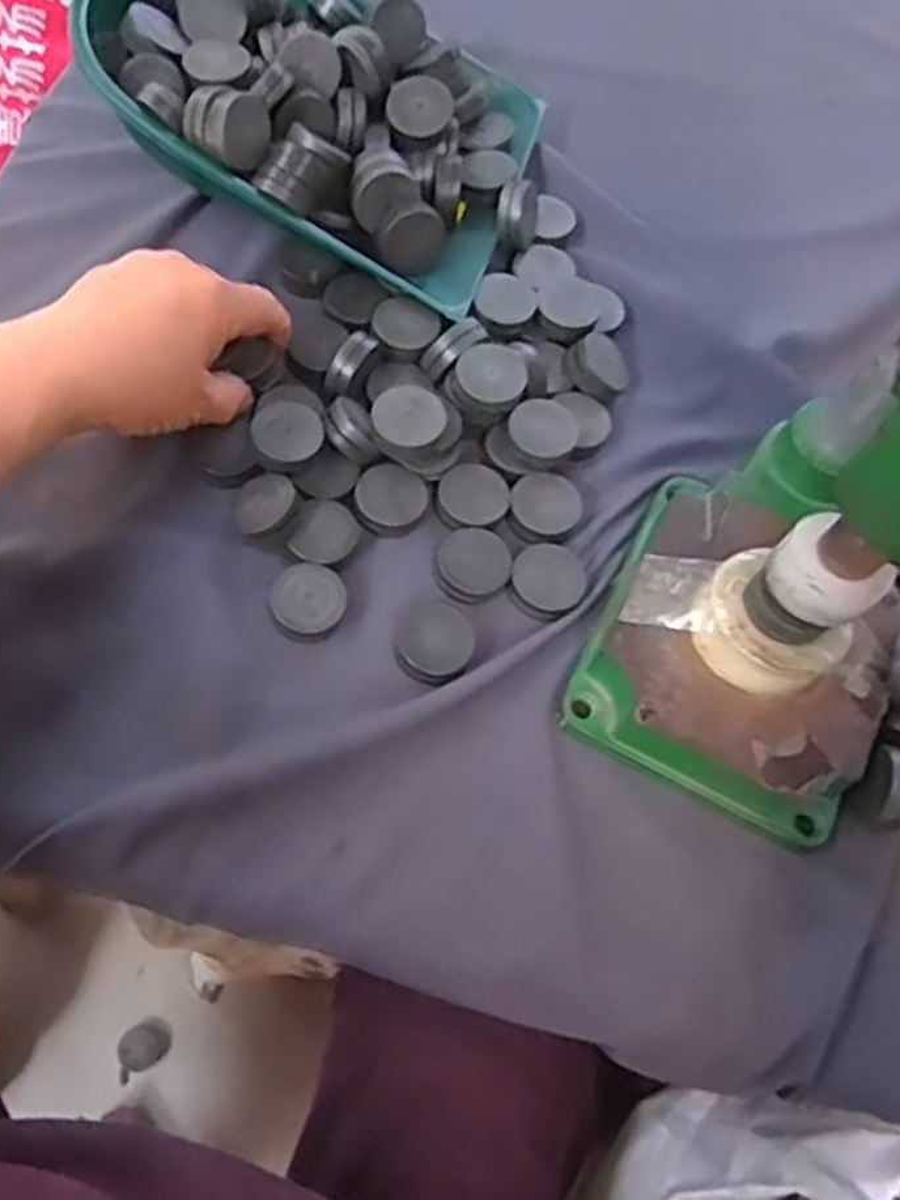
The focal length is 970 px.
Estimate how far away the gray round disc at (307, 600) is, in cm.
42.0
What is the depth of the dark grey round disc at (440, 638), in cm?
41.7
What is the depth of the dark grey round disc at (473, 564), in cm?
43.6
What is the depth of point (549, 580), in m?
0.430
